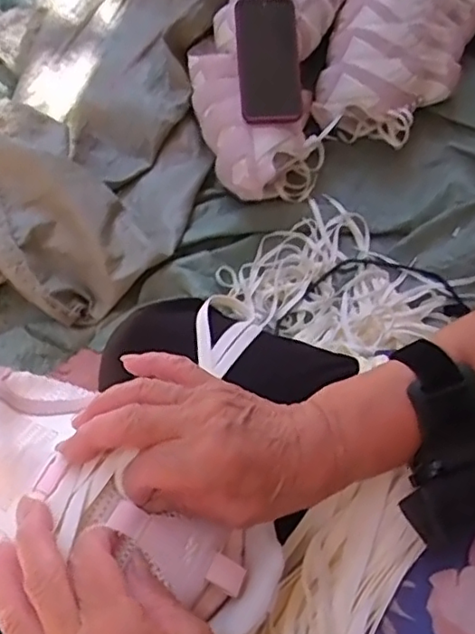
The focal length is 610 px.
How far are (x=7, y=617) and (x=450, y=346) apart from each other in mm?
253

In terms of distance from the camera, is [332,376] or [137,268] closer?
[332,376]

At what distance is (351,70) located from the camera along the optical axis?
878mm

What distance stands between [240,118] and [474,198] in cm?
39.0

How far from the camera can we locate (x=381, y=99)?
88.0cm

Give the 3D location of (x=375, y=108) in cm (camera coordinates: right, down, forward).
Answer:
(19.8, -29.9, 88.1)

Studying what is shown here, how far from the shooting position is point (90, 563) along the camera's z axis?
0.900 feet

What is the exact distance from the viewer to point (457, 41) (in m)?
0.980

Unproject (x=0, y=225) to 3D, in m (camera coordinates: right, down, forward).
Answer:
(-0.292, -0.112, 0.763)

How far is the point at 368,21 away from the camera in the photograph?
3.007 feet

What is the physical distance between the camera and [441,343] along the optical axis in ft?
1.058

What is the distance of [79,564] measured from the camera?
10.86 inches

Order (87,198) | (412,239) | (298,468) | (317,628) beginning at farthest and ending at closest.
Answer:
1. (412,239)
2. (87,198)
3. (317,628)
4. (298,468)

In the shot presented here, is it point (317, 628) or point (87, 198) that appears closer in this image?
point (317, 628)

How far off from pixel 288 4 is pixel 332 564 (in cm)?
71.2

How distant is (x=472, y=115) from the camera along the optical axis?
3.186ft

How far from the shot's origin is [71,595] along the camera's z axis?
266 mm

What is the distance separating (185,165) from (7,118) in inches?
9.48

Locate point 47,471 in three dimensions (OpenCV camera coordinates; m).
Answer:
(-0.100, 0.082, 0.320)

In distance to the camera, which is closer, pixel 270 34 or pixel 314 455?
pixel 314 455

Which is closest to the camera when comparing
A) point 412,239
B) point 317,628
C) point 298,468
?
point 298,468

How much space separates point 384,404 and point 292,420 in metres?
0.048

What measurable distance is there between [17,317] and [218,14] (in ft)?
1.722
